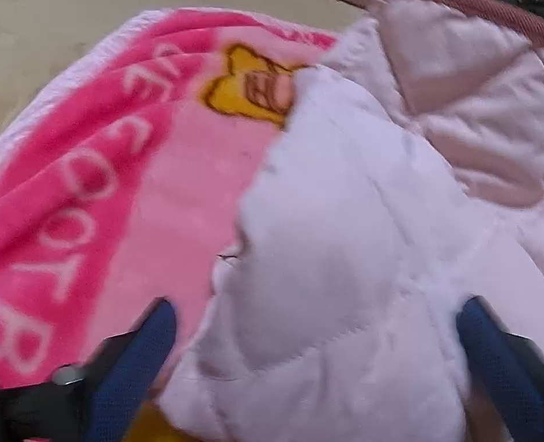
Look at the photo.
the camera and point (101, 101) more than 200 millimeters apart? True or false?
true
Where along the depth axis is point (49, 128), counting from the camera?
Estimated at 227 millimeters.
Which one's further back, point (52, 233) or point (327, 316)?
point (52, 233)
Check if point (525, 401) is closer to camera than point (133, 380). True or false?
true
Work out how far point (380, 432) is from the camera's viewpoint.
Point (380, 432) sits about 85 millimeters away.
